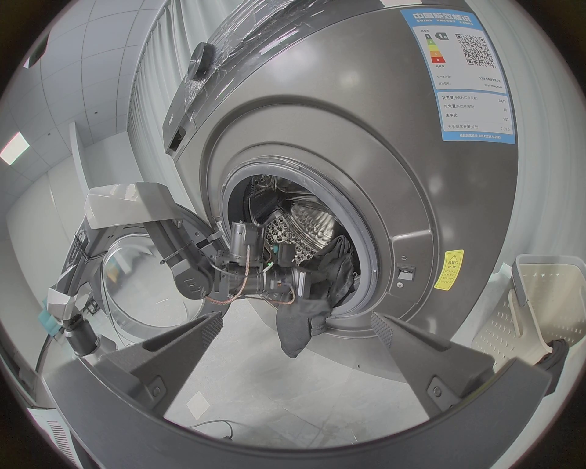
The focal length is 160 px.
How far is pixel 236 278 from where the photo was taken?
0.227 metres

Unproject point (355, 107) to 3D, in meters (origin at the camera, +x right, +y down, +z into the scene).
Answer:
(0.050, -0.102, 0.102)

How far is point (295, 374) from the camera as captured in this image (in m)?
0.444

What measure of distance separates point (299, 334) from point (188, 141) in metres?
0.459

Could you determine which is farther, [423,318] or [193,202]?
[193,202]

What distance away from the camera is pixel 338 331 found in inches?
12.48

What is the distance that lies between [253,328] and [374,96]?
840 mm

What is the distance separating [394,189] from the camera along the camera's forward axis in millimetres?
126

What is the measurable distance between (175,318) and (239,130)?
528mm

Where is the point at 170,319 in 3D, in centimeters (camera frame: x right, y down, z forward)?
(-37.3, 26.0, 36.9)

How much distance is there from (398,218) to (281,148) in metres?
0.149

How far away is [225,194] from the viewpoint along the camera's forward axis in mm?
279

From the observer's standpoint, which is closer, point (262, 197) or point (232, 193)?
point (232, 193)

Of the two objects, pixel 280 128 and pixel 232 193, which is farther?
pixel 232 193

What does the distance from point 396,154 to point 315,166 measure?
0.270 feet

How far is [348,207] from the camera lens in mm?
160

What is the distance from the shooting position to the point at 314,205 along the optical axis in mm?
543

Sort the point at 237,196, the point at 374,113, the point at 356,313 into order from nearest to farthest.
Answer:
the point at 374,113
the point at 356,313
the point at 237,196

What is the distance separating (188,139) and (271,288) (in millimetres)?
321

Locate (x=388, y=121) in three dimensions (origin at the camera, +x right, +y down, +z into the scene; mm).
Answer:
(73, -86, 95)

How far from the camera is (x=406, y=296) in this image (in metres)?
0.172

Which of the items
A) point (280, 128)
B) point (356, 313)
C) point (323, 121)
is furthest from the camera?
point (356, 313)

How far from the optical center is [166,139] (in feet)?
0.974
